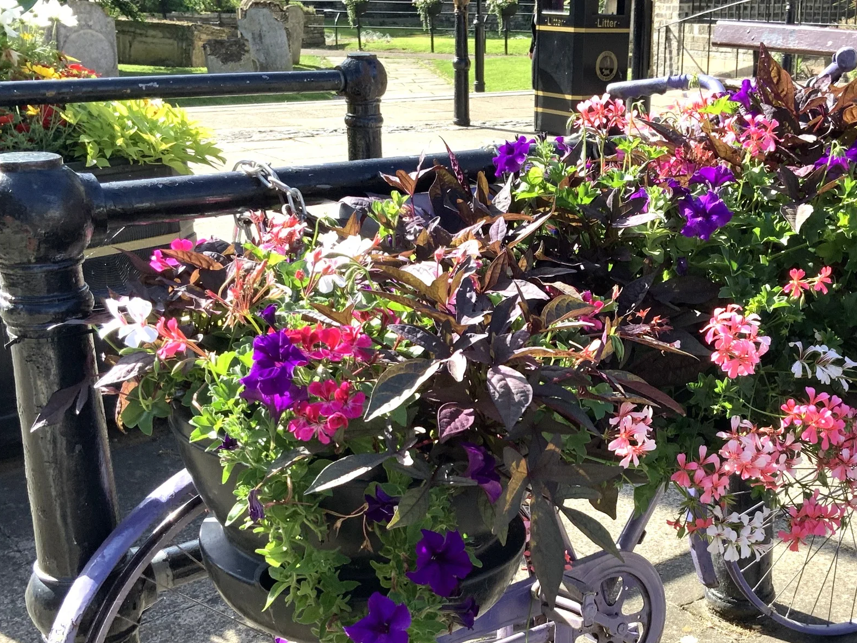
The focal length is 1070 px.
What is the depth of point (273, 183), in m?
1.993
